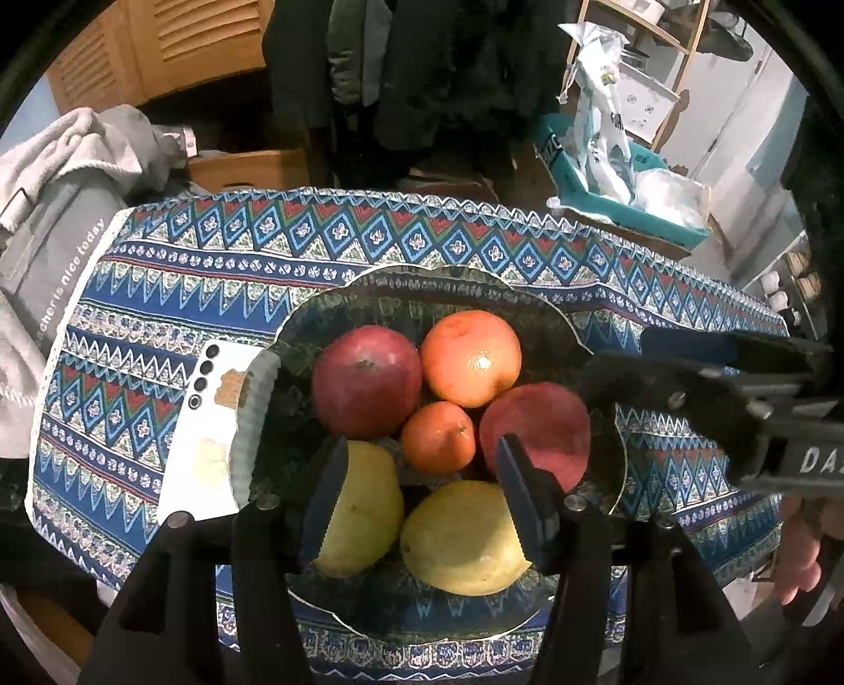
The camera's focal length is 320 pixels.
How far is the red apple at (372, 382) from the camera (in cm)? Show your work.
Physical span: about 6.7 cm
Edges: (311, 382), (422, 382)
Span in pixels = 422 - 311 = 111 px
Depth = focal length * physical span / span in pixels = 320 * 6.7 / 111 = 19.3 cm
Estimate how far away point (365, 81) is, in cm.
33.6
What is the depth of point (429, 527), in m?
0.15
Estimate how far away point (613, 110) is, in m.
0.32
